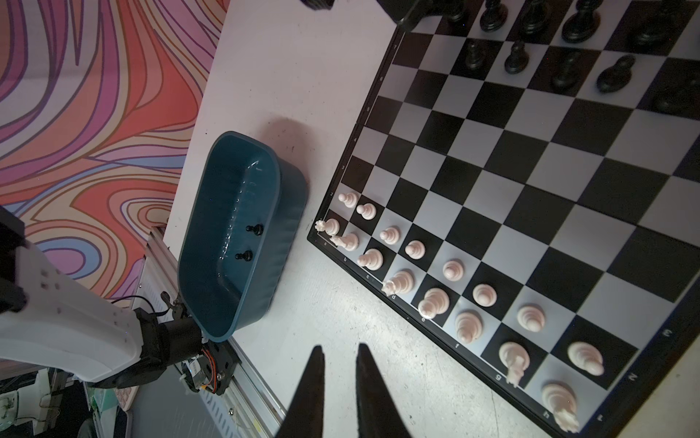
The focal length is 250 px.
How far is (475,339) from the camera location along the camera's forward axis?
19.5 cm

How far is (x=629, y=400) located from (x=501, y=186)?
146 millimetres

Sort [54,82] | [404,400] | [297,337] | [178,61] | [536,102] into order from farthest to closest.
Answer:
[178,61] > [54,82] > [297,337] > [404,400] > [536,102]

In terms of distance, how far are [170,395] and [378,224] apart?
0.539 meters

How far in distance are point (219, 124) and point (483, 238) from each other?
476 millimetres

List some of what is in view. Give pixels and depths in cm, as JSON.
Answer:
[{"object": "teal tray", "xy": [290, 212], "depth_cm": 30.3}]

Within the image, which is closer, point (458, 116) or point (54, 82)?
point (458, 116)

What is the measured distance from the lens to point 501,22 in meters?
0.203

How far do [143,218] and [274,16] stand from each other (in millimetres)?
506

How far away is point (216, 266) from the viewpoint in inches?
16.49

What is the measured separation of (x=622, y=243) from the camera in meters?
0.159

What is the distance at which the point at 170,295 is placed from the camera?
20.21 inches

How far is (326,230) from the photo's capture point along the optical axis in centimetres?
28.0

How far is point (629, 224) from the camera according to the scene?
15.8 cm

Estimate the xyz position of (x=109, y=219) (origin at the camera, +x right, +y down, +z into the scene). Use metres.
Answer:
(-0.497, 0.002, 0.534)

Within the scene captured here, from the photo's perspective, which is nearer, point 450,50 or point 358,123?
point 450,50

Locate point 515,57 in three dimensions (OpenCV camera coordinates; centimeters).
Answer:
(13.9, -11.7, 19.0)

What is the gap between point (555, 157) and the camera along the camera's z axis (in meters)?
0.180
